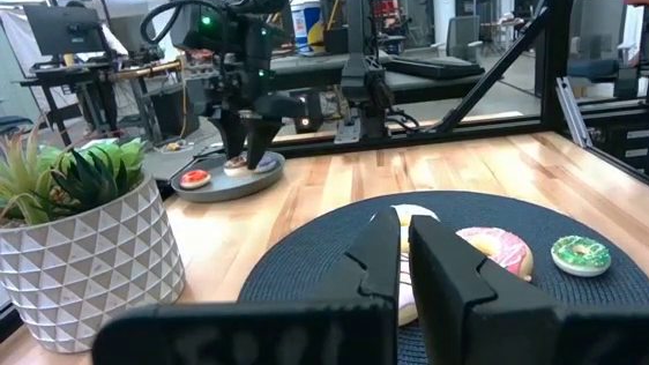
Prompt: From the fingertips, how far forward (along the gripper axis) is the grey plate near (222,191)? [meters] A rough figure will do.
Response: 0.36 m

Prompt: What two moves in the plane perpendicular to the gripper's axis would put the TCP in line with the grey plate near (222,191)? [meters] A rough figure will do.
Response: 0.21 m left, then 0.15 m down

